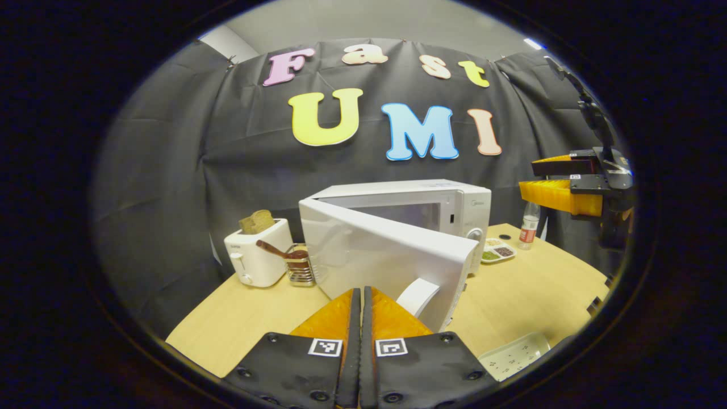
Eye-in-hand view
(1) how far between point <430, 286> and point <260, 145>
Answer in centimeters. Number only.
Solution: 87.9
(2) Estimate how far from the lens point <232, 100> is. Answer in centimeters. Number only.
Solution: 61.7
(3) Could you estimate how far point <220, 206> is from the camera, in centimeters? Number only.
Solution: 70.0
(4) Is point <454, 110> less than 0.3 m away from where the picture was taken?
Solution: No.
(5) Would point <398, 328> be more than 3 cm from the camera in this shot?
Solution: Yes.
